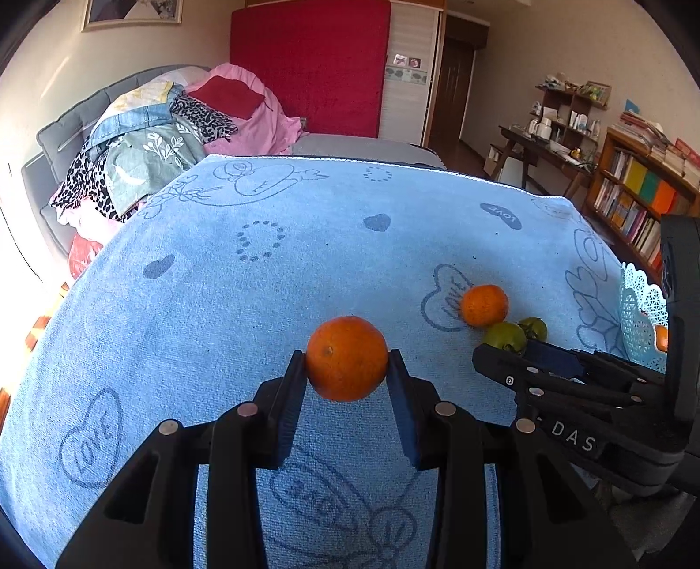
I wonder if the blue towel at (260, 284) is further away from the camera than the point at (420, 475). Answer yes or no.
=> Yes.
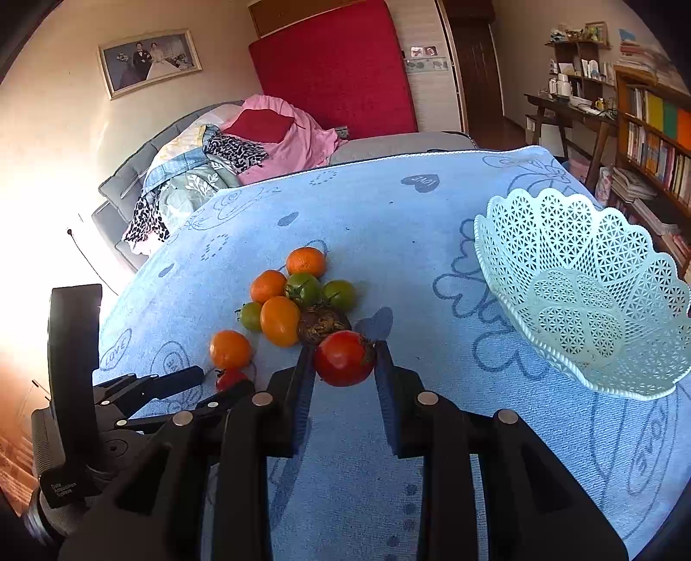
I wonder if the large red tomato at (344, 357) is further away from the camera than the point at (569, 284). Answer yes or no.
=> No.
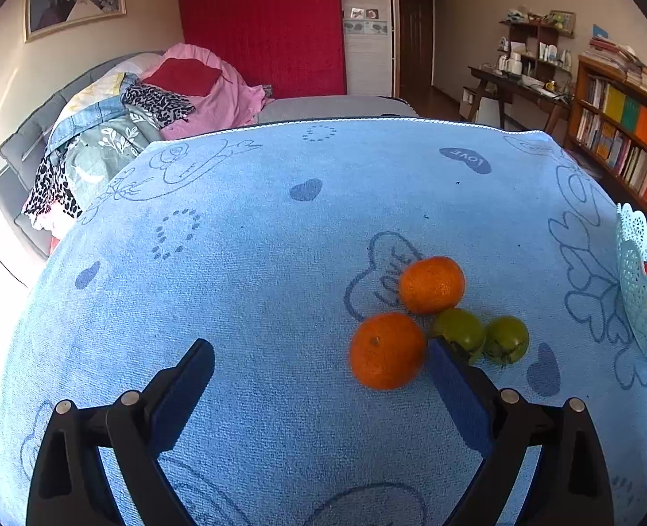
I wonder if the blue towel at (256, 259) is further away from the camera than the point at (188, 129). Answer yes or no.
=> No.
